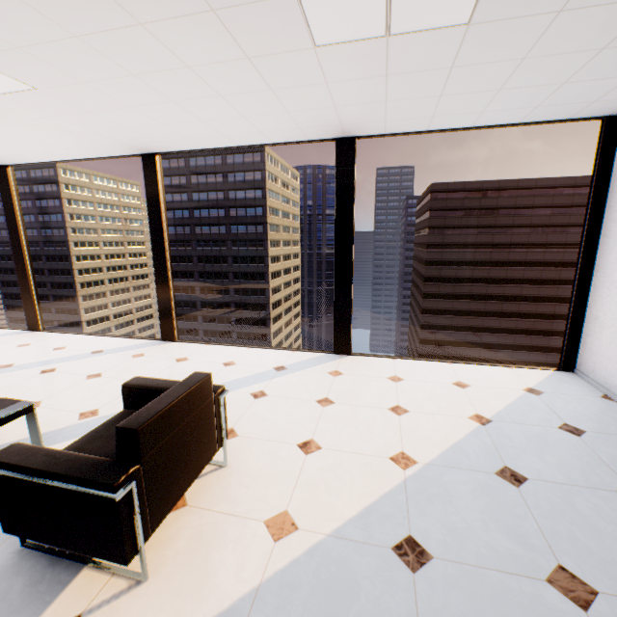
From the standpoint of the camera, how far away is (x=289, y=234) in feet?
262

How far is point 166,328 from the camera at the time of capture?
5277mm

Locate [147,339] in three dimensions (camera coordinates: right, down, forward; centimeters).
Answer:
(-284, 55, 543)

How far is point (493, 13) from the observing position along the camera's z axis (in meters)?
1.85

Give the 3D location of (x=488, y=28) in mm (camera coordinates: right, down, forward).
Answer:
(1159, -1805, 1988)

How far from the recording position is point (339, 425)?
2.86 m

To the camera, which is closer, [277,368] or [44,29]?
[44,29]

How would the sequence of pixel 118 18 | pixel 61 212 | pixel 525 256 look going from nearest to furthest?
pixel 118 18
pixel 525 256
pixel 61 212

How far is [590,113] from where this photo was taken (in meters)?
3.32

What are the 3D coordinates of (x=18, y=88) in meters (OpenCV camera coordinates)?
(-2.55, -1.94, 2.71)

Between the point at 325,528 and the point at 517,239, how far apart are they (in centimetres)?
6349

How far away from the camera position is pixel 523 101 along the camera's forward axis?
3.04m

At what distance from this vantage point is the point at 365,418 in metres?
2.97

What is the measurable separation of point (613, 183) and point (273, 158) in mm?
70321

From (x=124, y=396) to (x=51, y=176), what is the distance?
3894 inches

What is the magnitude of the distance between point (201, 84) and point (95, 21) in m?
0.87

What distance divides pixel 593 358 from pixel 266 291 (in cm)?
6509

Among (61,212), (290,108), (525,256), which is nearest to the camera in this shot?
(290,108)

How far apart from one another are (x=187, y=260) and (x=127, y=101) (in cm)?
7252

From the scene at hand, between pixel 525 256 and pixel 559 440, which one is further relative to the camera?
pixel 525 256

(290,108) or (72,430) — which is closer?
(72,430)

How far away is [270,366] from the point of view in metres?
4.22

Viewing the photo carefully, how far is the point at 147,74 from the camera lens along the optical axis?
98.8 inches
